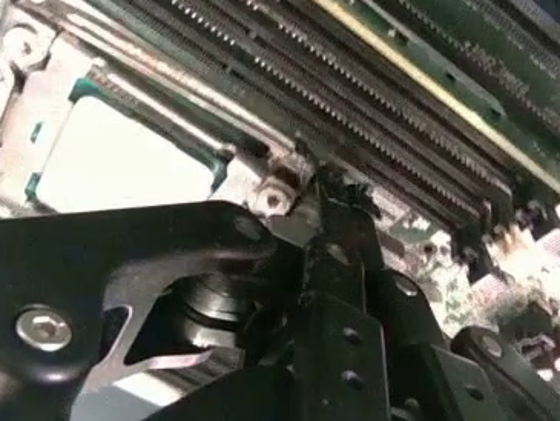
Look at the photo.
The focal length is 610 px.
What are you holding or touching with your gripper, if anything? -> My gripper tip is near the corner of the processor socket, but it's not clear whether it is holding or touching anything.
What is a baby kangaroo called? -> A joey
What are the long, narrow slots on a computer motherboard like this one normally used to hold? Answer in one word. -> Memory
The point at x=31, y=26 is how far from the camera? Roughly is fine. -> around 0.14 m
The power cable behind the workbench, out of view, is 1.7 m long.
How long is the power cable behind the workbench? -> 1.7 m
which one closer to camera, the point at x=511, y=148 or the cpu near x=118, y=154? -> the point at x=511, y=148
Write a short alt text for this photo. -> A black robotic gripper reaches toward a computer circuit board.
